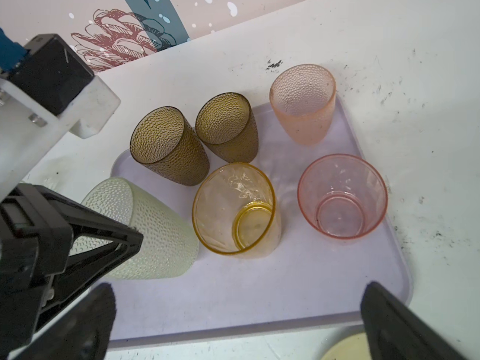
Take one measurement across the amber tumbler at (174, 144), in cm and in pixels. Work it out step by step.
Physical span ~ 6.7 cm
Edges: (157, 173), (188, 123)
Span in the image = sqrt((188 - 157)**2 + (173 - 123)**2) = 59 px
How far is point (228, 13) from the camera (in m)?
0.525
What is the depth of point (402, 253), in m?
0.242
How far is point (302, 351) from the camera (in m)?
0.243
